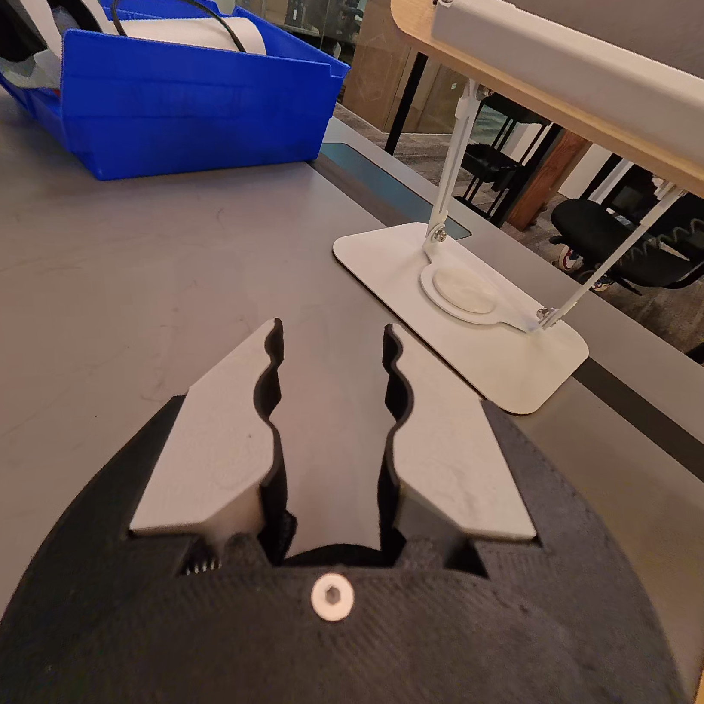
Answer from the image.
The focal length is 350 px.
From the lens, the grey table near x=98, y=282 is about 0.22 m away.
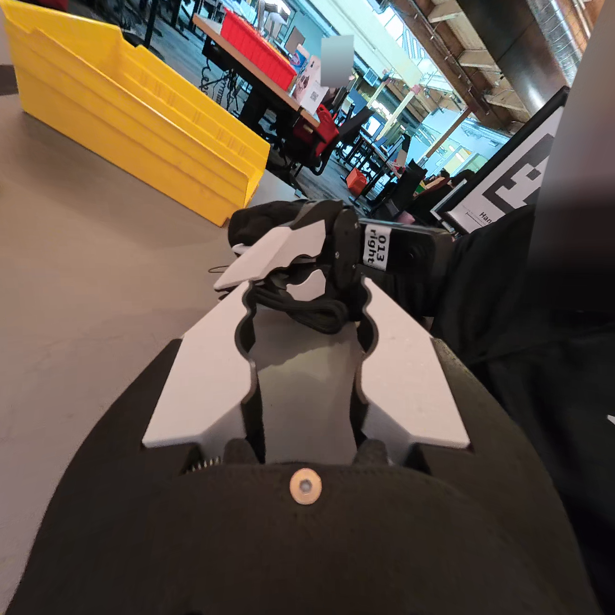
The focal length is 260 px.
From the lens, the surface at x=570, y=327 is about 0.29 m away.
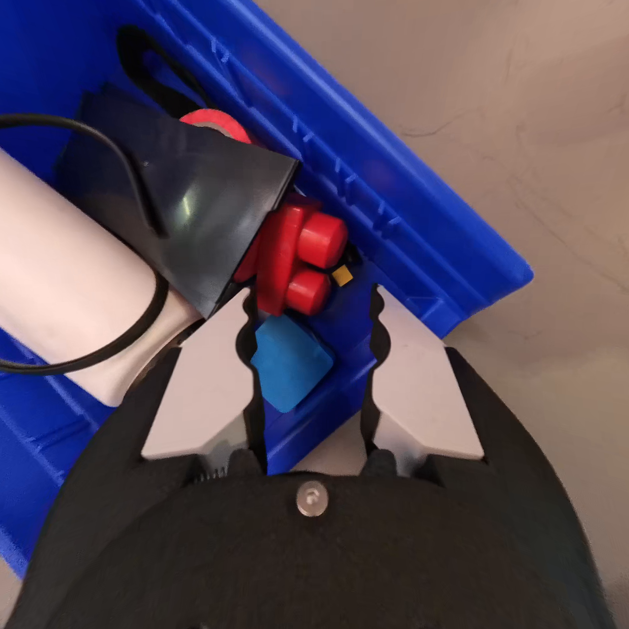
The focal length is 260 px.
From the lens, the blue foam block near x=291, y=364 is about 0.17 m away.
